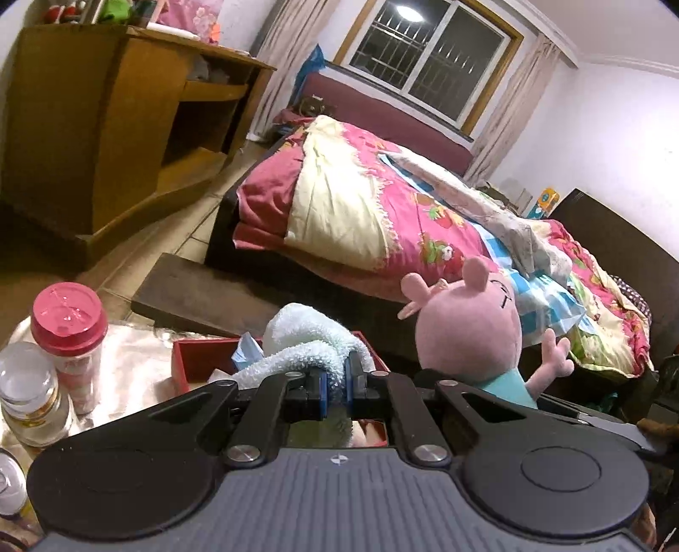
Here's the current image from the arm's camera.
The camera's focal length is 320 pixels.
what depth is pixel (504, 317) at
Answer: 16 centimeters
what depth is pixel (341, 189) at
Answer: 58 centimeters
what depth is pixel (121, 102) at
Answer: 48 centimeters
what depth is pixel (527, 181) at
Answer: 261 centimeters
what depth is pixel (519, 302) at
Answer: 66 centimeters
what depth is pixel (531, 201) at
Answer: 253 centimeters
